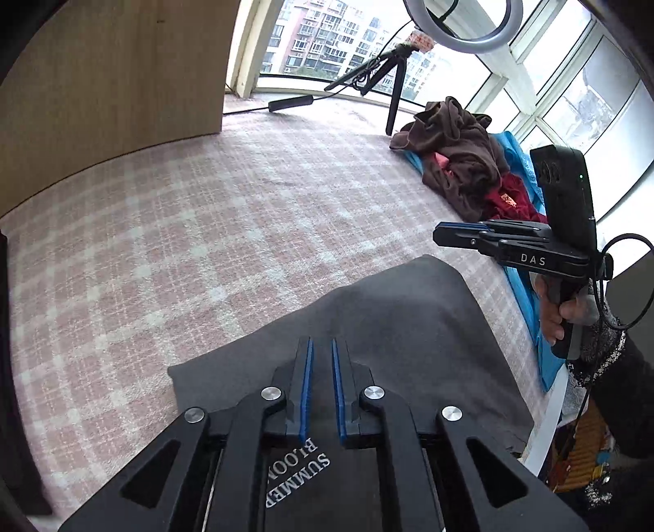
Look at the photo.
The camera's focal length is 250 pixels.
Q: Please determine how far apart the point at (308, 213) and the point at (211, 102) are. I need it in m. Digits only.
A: 0.188
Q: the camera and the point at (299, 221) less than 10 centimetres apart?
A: no
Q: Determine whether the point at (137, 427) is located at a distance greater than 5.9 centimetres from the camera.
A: yes
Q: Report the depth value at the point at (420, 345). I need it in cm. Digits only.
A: 16.2
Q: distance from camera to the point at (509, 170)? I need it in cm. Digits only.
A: 38.8
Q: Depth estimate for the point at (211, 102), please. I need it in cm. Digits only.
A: 22.5
